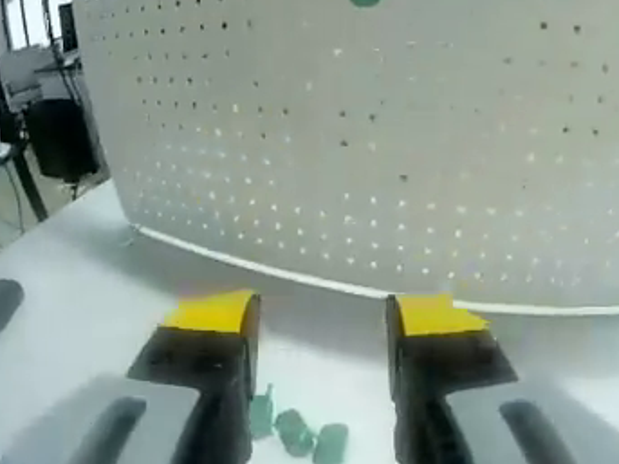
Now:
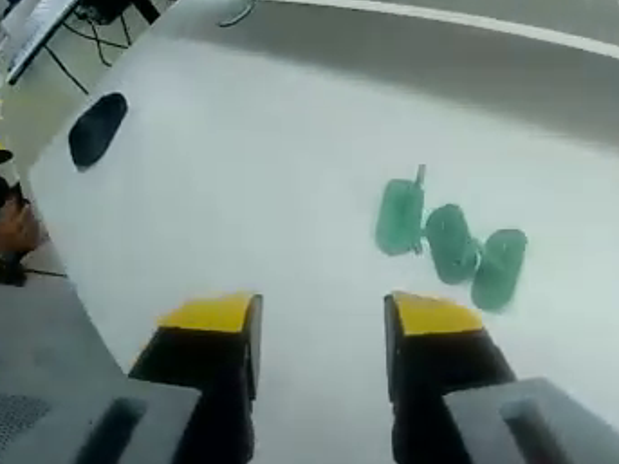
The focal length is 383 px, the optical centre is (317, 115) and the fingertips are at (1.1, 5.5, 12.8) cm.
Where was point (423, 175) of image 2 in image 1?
[272, 391]
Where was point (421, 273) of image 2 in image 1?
[274, 451]
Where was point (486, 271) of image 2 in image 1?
[321, 449]
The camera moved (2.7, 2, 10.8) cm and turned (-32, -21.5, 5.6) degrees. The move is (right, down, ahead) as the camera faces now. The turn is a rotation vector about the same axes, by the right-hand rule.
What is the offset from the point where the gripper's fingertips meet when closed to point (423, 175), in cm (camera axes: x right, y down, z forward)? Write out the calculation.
Same point in image 1: (272, 391)
Lens distortion: too large to triangulate
Depth ~ 22.9 cm
Right of the camera ~ 6.6 cm
Down from the camera ~ 3.7 cm
Offset = (right, down, depth) - fingertips = (6.6, 3.7, 22.9) - (1.1, 5.5, 12.8) = (5.5, -1.8, 10.1) cm
If I closed now, would that point be between the fingertips? no
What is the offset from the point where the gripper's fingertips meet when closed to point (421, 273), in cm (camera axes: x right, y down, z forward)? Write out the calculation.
Same point in image 1: (274, 451)
Lens distortion: too large to triangulate
Depth ~ 19.2 cm
Right of the camera ~ 5.7 cm
Down from the camera ~ 8.7 cm
Offset = (right, down, depth) - fingertips = (5.7, 8.7, 19.2) - (1.1, 5.5, 12.8) = (4.6, 3.2, 6.4) cm
If I closed now, would that point be between the fingertips? no
